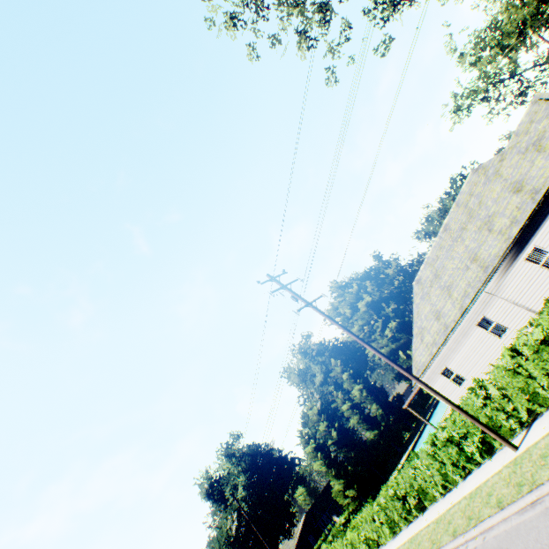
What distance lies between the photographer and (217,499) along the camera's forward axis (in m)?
48.0

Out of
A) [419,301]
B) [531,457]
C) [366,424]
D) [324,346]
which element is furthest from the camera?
[324,346]

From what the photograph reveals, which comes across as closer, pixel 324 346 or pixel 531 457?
pixel 531 457

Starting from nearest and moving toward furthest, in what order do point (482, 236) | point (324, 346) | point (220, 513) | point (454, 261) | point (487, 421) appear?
point (487, 421) → point (482, 236) → point (454, 261) → point (220, 513) → point (324, 346)

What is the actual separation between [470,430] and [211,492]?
177 ft

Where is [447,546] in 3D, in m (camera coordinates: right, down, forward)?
(5.87, 9.18, 9.58)

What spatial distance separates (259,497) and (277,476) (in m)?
7.53

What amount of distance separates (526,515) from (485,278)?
515 inches

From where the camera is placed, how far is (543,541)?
6.04 m

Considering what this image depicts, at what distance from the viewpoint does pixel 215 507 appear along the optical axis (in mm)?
50018

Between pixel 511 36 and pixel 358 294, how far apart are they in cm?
3925

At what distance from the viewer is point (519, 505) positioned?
7.44 metres

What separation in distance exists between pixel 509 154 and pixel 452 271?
310 inches

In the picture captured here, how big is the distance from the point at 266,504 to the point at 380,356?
49.6 metres

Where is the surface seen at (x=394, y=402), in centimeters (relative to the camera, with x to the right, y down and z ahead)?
(2097, 2240, 4936)

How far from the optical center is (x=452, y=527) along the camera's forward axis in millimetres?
10157

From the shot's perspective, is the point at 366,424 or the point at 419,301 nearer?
the point at 419,301

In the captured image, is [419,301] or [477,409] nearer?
[477,409]

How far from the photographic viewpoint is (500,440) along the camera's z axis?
9530 mm

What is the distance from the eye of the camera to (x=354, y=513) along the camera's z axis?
122 ft

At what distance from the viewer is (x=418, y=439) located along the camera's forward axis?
1393 inches

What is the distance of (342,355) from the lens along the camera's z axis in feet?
225

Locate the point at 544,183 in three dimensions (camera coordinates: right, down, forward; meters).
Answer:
(13.53, -4.56, 14.06)
